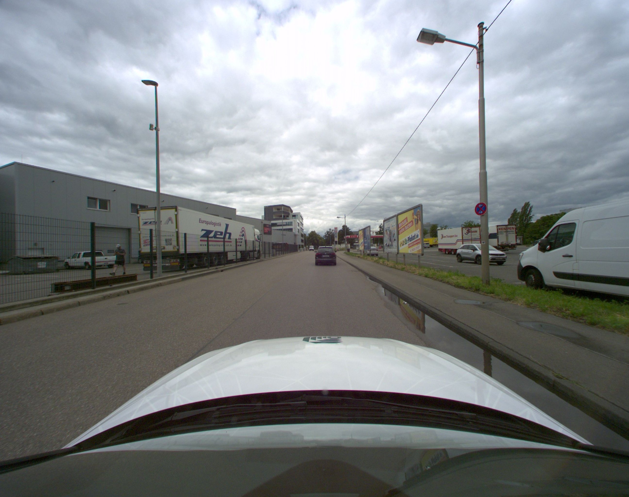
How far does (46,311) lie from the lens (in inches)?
222

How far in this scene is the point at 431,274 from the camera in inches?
401

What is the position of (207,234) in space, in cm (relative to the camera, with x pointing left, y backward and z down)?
(835, -1757, -94)

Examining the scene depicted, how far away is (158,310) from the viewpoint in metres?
5.76

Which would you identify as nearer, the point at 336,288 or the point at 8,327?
the point at 8,327

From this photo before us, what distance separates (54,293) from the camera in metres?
7.36

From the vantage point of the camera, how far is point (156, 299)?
711 centimetres

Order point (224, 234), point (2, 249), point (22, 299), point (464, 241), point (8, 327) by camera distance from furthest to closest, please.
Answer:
point (464, 241) > point (224, 234) > point (22, 299) > point (2, 249) > point (8, 327)

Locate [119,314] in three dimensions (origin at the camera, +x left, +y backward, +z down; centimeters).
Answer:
(468, -552, 155)

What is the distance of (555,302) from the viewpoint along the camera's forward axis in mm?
4999

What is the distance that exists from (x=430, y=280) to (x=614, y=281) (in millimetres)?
4598

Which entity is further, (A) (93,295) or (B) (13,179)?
(B) (13,179)

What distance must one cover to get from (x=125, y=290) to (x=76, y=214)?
87.0 ft

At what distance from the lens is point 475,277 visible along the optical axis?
832 centimetres

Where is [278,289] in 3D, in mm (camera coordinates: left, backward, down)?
(1474, -8530, 1510)

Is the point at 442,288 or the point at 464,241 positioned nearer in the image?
the point at 442,288

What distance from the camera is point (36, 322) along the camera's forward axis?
4.95m

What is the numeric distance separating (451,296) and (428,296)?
22.2 inches

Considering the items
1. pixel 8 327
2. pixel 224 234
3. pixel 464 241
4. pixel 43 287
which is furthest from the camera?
pixel 464 241

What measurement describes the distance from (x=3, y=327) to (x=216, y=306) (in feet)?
12.8

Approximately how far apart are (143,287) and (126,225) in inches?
1090

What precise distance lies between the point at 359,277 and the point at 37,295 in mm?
11436

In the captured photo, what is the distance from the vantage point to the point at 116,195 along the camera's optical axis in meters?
28.7
